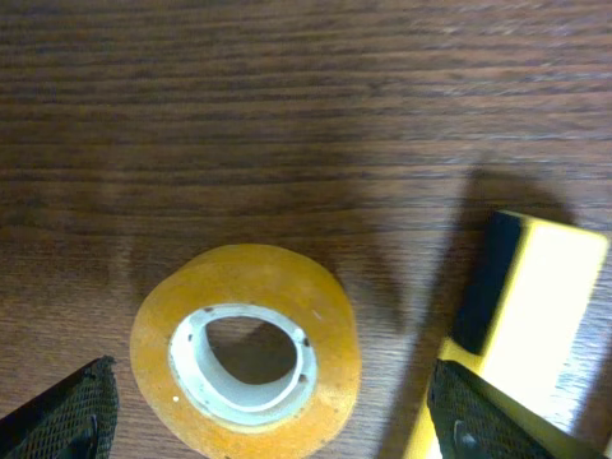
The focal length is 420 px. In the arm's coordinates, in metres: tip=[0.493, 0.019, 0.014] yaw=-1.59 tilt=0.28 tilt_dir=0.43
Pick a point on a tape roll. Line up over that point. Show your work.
Tape roll: pixel (244, 276)
Where the gripper would land: (286, 338)
Offset right in the picture ≈ -0.007 m
Offset up in the picture ≈ 0.023 m
Picture right, in the arm's axes = (cos(yaw), sin(yaw)) = (cos(-1.59), sin(-1.59)) = (-0.019, -1.000)
Picture up, in the arm's axes = (-sin(yaw), cos(yaw)) = (1.000, -0.019)
Move = offset right × picture right + offset up × picture up = -0.007 × (-0.019, -1.000) + 0.023 × (1.000, -0.019) = (0.023, 0.007) m
Target = tip + move = (0.493, 0.019) + (0.023, 0.007) = (0.516, 0.026) m
Distance to move = √(0.023² + 0.007²) = 0.024 m
Lined up to begin with (within 0.02 m)? 0.024 ≥ 0.02, so no
